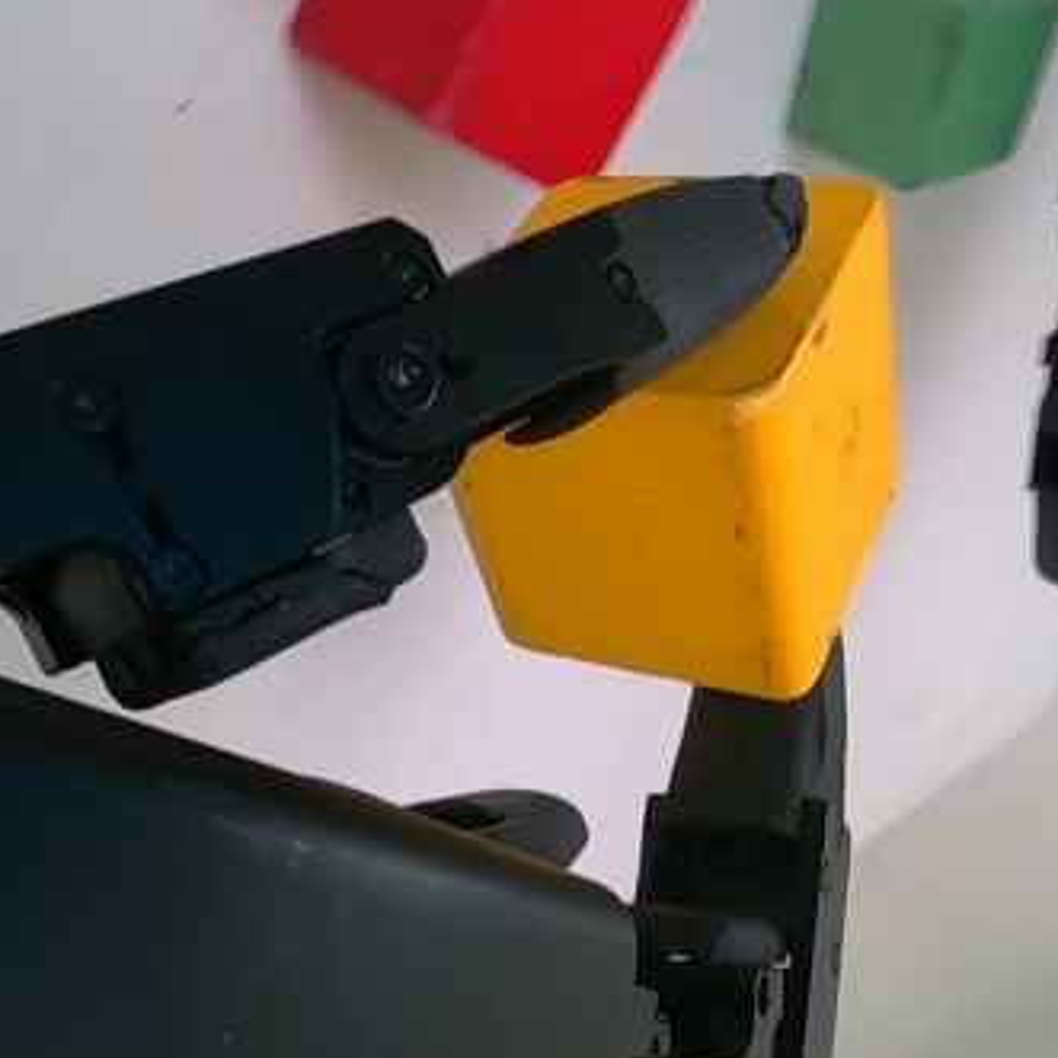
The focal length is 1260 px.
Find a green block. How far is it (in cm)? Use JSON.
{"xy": [928, 49], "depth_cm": 32.7}
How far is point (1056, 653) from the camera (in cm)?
88.3
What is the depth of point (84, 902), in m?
0.060
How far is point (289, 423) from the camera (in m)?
0.088
